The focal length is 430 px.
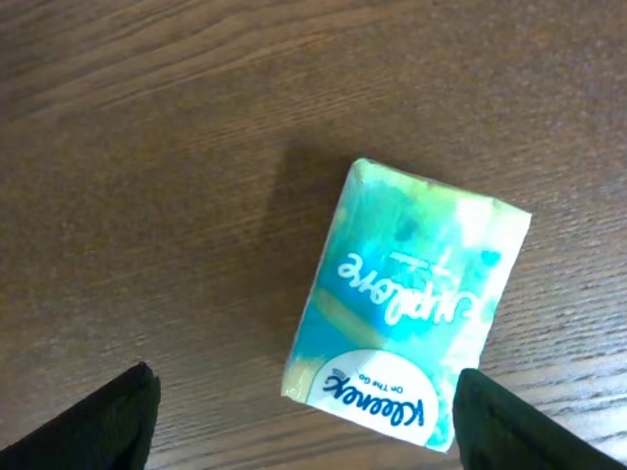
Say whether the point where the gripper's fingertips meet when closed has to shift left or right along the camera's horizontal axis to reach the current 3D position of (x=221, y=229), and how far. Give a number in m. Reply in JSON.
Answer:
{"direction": "left", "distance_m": 0.030}

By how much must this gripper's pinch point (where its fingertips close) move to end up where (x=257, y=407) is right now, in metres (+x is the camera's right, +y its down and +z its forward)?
(-0.017, 0.027, 0.055)

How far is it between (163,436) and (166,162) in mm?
100

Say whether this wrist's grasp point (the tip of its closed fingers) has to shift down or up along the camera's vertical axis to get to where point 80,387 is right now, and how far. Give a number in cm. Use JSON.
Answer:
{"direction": "down", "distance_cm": 2.2}

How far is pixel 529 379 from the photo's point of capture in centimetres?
14.4

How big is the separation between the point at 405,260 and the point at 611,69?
0.322 ft

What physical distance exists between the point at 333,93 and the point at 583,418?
13.8 cm

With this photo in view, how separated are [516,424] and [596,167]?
0.109 meters

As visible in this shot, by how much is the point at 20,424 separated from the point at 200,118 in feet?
0.438

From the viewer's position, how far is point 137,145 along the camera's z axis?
0.151 metres

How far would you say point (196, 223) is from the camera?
0.150 m

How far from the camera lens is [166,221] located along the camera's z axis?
15.1 centimetres

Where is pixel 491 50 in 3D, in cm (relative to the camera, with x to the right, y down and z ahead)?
(6.0, -6.2, 14.3)

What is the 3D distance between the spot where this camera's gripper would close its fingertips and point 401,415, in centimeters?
4.1

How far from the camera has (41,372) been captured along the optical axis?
15.5 centimetres

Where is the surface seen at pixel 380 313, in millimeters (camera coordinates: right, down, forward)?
(19, 22, 119)

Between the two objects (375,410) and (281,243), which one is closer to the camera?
(375,410)

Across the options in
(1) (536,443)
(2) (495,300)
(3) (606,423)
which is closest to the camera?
(1) (536,443)

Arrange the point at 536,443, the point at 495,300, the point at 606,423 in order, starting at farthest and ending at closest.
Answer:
the point at 606,423 → the point at 495,300 → the point at 536,443

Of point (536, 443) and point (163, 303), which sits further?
point (163, 303)

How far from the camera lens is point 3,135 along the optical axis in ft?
0.507

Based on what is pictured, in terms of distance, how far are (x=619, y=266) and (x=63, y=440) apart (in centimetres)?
16.1

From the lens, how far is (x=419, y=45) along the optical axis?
5.69 inches

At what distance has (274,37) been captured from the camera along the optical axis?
0.484 ft

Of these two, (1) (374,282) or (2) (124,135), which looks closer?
(1) (374,282)

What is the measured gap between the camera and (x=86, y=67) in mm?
152

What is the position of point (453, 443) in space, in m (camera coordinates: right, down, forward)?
(0.048, 0.071, 0.145)
